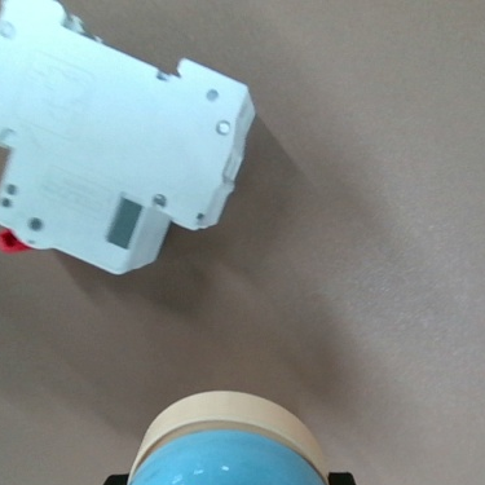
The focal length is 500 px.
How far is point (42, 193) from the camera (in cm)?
15.0
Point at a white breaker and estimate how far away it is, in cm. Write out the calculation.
Pixel: (126, 149)
Endpoints: (49, 247), (133, 58)
Span in pixels = sqrt((133 - 49)^2 + (247 - 58)^2) = 207 px
Physical span: about 6.1 cm
Distance = focal length * physical span / span in pixels = 500 * 6.1 / 207 = 14.7 cm
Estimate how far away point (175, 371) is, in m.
0.194
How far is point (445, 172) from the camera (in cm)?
17.5
